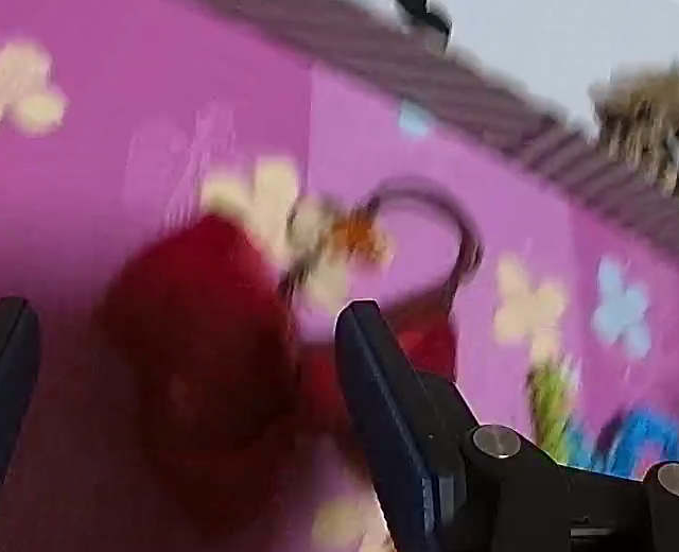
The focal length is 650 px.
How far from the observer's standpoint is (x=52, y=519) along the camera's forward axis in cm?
15.0

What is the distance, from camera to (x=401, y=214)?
0.732 ft

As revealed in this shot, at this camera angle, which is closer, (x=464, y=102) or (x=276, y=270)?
(x=276, y=270)

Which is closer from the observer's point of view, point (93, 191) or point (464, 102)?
point (93, 191)

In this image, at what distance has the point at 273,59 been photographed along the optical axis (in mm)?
221

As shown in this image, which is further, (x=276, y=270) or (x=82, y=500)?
(x=276, y=270)

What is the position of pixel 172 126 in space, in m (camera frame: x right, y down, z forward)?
(-0.052, -0.047, 0.197)

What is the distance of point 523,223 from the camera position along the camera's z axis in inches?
9.71

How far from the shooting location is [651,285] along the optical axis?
27.1 cm

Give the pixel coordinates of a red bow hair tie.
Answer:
(226,337)

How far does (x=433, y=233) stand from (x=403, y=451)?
144 mm

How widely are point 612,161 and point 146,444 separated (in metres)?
0.19

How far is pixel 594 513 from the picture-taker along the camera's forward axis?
0.267ft

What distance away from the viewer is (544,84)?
0.28 meters

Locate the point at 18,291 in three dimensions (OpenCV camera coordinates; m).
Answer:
(-0.086, 0.006, 0.162)

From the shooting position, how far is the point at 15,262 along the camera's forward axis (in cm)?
16.4

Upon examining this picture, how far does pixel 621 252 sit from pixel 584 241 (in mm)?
24

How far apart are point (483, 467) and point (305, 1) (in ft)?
0.55
